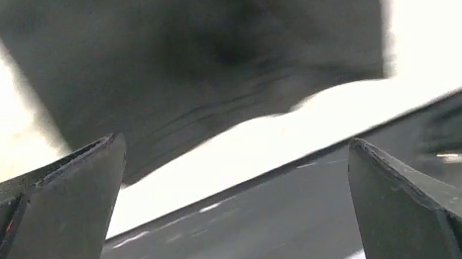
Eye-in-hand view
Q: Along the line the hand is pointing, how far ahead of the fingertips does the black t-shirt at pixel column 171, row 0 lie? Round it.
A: 10 centimeters
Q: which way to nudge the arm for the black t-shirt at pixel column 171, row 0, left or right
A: left
